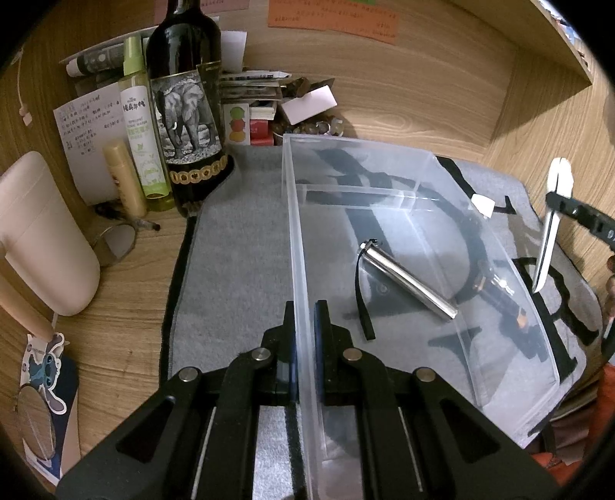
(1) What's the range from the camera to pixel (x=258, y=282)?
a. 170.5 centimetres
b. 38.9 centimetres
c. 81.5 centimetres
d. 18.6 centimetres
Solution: d.
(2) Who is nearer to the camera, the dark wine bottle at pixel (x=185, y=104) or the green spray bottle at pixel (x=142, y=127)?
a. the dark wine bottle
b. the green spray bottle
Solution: a.
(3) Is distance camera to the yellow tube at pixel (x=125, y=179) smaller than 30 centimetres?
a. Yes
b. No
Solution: a.
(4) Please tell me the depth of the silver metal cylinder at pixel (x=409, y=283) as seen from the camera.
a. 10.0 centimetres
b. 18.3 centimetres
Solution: b.
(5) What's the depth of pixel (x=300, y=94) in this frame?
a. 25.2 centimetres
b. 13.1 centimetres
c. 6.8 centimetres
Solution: a.
